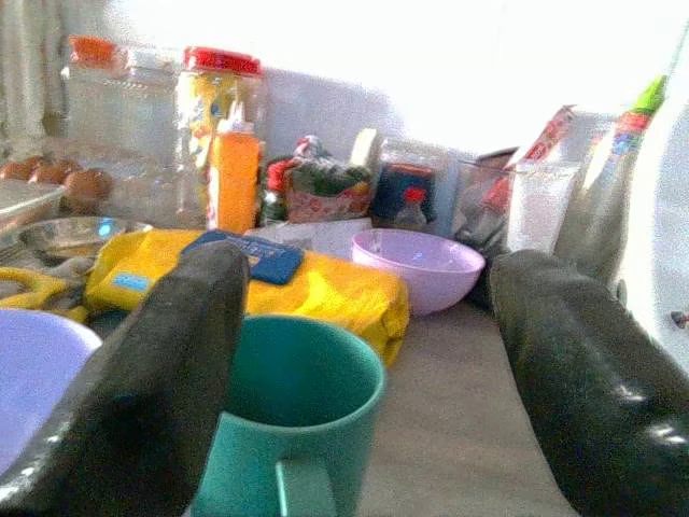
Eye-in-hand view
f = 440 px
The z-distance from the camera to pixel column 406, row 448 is 254 millimeters.
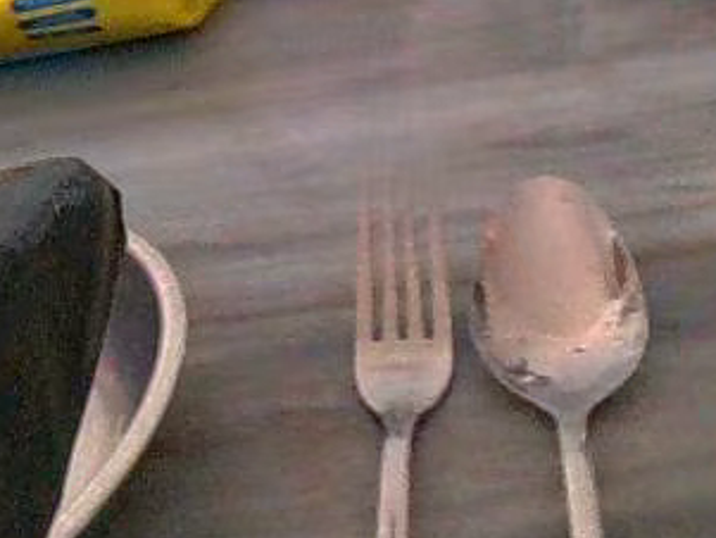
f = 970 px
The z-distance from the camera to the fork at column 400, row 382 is 216 millimeters.
